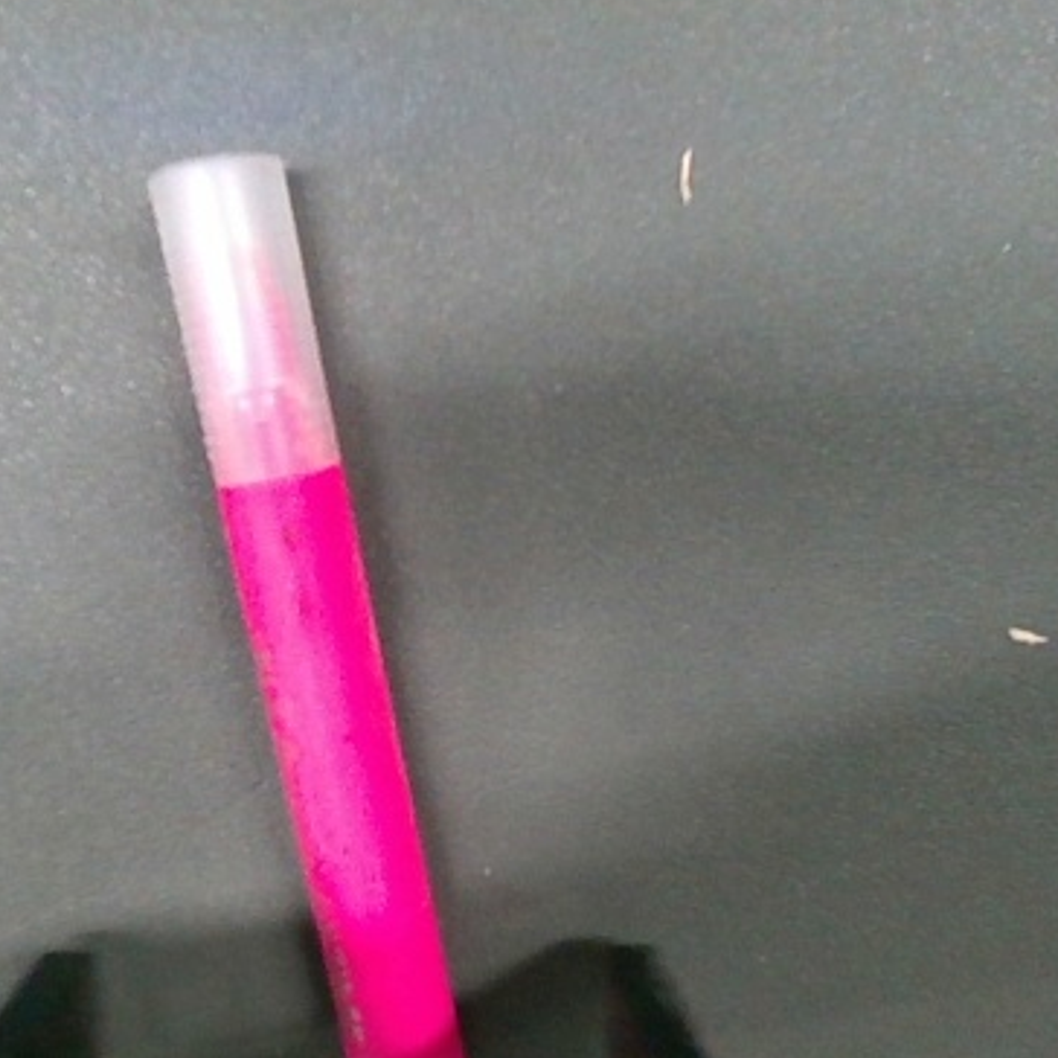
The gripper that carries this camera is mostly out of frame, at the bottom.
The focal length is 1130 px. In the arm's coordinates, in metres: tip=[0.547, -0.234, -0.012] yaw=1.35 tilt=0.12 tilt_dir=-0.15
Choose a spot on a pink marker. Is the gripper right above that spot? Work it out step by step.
Pink marker: pixel (315, 780)
Going straight down, the gripper lands at: (354, 1043)
Offset right in the picture ~ -0.002 m
Offset up in the picture ~ 0.047 m
Picture right, in the arm's axes = (cos(yaw), sin(yaw)) = (cos(1.35), sin(1.35)) = (0.219, 0.976)
Picture up, in the arm's axes = (-sin(yaw), cos(yaw)) = (-0.976, 0.219)
Move = offset right * picture right + offset up * picture up = -0.002 * (0.219, 0.976) + 0.047 * (-0.976, 0.219) = (-0.046, 0.008) m
Target = tip + move = (0.547, -0.234) + (-0.046, 0.008) = (0.501, -0.226) m
Length of the move = sqrt((-0.046)**2 + 0.008**2) = 0.047 m
Lined up (within 0.02 m)? 0.047 >= 0.02, so no
